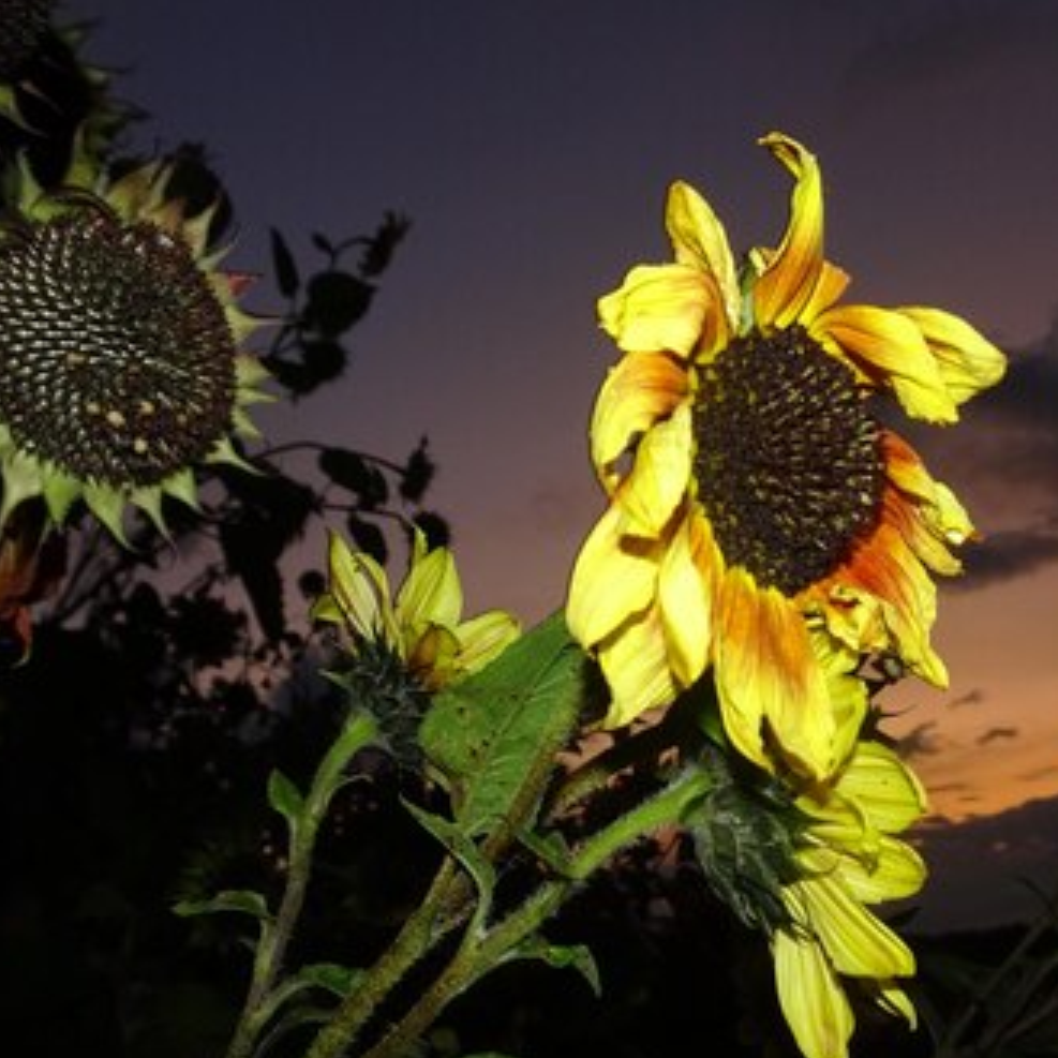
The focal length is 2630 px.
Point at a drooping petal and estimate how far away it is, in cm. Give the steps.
Location: (770, 676)
Endpoints: (731, 567), (805, 776)
Apparent span = sqrt((805 - 731)**2 + (776 - 567)**2) = 222 px
True span ~ 5.0 cm
Distance from the camera = focal length * true span / apparent span = 2630 * 5.0 / 222 = 59.2 cm
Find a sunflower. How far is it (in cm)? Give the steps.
Location: (766, 477)
Endpoints: (747, 754), (792, 143)
Apparent span = sqrt((792 - 747)**2 + (754 - 143)**2) = 613 px
True span ~ 14.3 cm
Distance from the camera = focal length * true span / apparent span = 2630 * 14.3 / 613 = 61.4 cm
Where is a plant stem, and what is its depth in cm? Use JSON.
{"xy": [281, 930], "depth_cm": 57.5}
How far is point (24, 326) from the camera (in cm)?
68.0
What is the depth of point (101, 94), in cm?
76.4
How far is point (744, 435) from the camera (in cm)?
61.0
